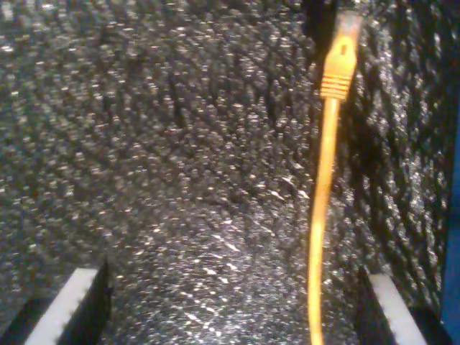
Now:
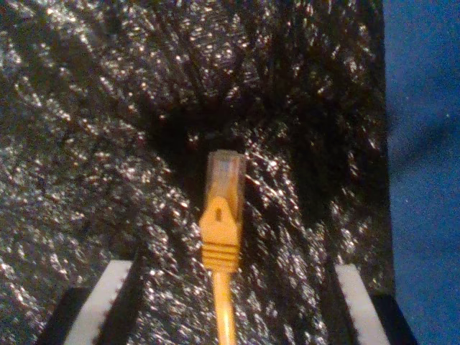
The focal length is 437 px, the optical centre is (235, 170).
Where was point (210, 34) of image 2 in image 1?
out of view
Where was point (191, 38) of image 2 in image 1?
out of view
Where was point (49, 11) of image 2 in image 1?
out of view
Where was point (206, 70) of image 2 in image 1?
out of view
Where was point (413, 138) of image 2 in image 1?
out of view
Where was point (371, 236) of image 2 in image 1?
[445, 110]
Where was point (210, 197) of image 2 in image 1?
[338, 39]
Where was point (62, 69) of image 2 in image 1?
out of view
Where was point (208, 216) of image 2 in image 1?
[334, 51]
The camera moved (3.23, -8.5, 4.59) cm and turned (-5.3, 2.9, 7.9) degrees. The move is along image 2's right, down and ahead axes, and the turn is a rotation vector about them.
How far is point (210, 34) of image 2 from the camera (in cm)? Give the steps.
In image 1: out of view, so can't triangulate
Depth by eye: about 12.8 cm
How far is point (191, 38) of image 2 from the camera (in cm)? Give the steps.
In image 1: out of view, so can't triangulate
Depth by eye: about 12.8 cm
